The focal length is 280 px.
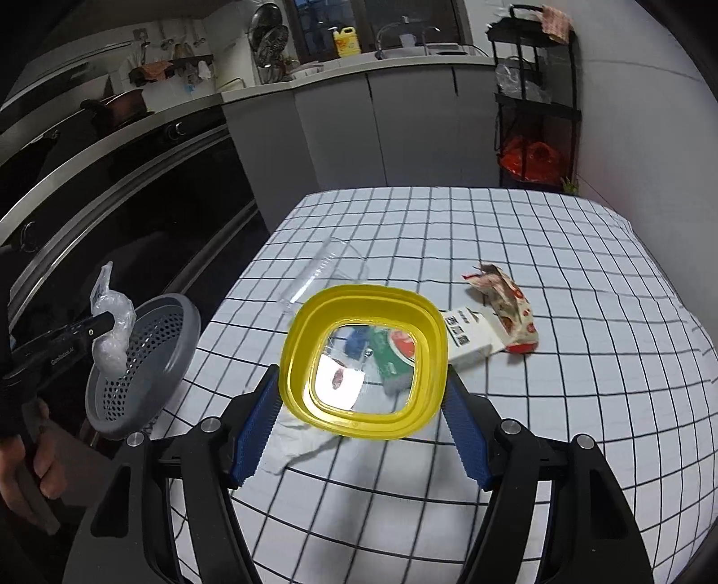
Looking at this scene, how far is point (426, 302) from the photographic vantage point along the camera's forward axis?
12.8cm

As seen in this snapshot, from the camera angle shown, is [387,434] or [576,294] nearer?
[387,434]

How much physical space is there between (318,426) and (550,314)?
272mm

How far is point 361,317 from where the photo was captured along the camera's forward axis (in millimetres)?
138

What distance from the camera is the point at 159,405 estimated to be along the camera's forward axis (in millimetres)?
247

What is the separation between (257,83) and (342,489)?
1746 millimetres

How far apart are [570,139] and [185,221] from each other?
1167 mm

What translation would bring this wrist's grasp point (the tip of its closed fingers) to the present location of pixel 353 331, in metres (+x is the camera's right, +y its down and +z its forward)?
(-0.009, -0.010, 0.156)

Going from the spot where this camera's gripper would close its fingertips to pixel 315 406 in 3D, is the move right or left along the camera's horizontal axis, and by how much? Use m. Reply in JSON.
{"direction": "left", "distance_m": 0.020}

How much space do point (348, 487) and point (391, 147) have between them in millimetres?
1247

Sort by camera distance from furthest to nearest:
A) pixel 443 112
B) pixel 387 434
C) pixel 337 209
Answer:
1. pixel 443 112
2. pixel 337 209
3. pixel 387 434

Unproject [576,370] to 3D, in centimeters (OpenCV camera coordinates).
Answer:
(20.6, 6.1, 19.8)

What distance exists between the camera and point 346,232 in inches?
17.53

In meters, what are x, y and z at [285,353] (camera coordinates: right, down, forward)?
(-0.034, 0.021, 0.120)

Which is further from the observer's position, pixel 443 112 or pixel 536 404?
pixel 443 112

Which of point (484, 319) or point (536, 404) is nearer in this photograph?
point (536, 404)

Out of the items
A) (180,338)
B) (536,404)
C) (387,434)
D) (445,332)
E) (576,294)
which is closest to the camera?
(387,434)

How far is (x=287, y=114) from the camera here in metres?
0.955

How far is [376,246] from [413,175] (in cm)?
94.1

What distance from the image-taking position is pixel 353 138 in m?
1.085

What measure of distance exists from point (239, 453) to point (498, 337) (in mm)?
250

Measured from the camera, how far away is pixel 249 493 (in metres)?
0.180

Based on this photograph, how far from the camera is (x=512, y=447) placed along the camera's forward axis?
0.204 feet

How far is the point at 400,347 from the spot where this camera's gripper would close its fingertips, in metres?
0.108

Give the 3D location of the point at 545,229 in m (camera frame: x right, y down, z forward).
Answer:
(0.299, -0.124, 0.359)

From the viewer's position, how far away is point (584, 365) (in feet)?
0.650

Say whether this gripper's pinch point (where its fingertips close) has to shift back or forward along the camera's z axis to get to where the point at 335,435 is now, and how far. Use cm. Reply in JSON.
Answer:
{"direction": "forward", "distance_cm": 8.3}
